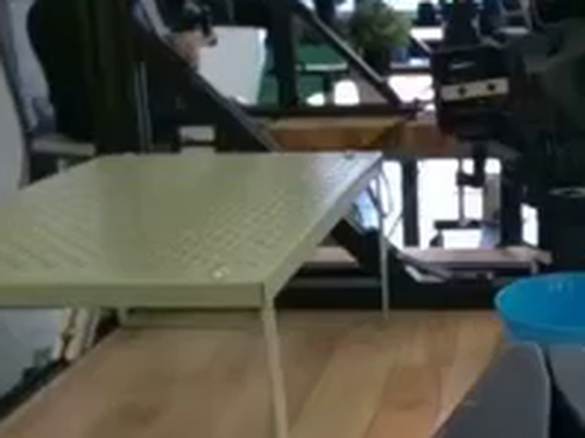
Distance of the spot at pixel (133, 230) from the lens?

52.3 cm

Distance of the spot at pixel (407, 395) from the lens?

61.7 cm

Distance of the spot at pixel (54, 292) from the lens?

43.6 cm

Distance of the spot at pixel (274, 271) from the lens?

43.2 cm

Distance of the spot at pixel (136, 219) from the lens?

54.7 cm

Distance of the spot at pixel (113, 151) from the lens?

81.4 cm

Estimate depth: the spot at pixel (321, 189).

60.0 cm

